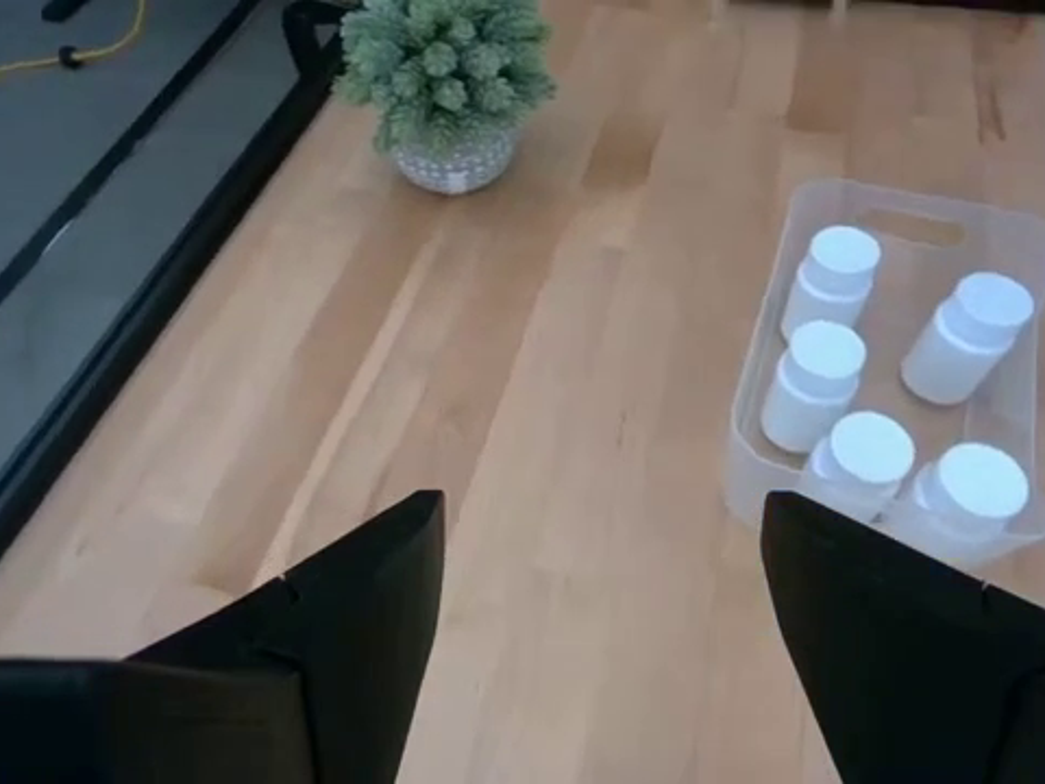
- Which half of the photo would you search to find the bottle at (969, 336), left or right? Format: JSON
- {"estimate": "right"}
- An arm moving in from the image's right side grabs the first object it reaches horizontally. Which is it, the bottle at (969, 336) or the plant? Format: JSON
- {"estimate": "the bottle"}
